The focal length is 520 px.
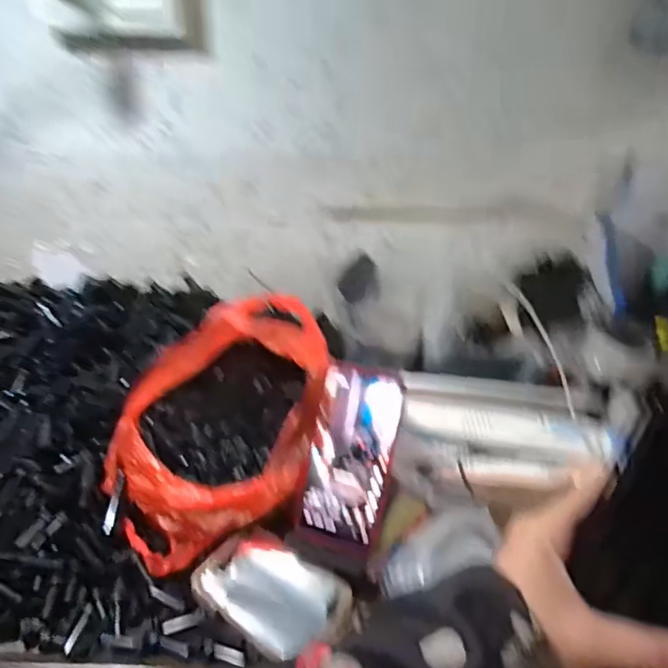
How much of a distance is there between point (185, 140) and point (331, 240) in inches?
9.78

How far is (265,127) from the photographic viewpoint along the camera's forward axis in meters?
0.718

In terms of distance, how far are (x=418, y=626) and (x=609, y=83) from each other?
25.89 inches

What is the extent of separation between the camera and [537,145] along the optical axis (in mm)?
690

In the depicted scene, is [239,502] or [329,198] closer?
[239,502]

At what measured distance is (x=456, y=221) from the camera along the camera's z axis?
2.444ft

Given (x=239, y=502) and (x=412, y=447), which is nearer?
(x=239, y=502)

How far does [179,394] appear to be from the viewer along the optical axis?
1.965 ft

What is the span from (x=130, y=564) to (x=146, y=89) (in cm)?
58.5

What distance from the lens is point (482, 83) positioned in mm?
664

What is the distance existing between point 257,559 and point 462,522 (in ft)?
0.644

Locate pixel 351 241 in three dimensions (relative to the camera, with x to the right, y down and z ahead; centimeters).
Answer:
(2.6, -13.8, 77.6)

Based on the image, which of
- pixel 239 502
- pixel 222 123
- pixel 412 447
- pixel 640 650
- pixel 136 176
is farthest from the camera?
pixel 136 176

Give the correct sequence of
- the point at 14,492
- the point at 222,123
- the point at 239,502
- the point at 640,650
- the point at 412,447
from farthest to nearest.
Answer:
1. the point at 222,123
2. the point at 412,447
3. the point at 14,492
4. the point at 239,502
5. the point at 640,650

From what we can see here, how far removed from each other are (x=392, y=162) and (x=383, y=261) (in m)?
0.141

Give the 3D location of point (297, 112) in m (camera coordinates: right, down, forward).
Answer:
(-0.050, -0.300, 0.707)

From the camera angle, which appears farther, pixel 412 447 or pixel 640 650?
pixel 412 447

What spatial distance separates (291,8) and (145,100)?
0.231m

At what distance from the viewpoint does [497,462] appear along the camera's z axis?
0.659 metres

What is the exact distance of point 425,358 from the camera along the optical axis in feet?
2.345

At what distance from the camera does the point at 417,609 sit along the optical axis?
267mm

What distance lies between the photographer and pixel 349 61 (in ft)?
2.200

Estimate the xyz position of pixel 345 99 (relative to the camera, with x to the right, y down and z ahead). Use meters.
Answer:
(0.015, -0.313, 0.694)
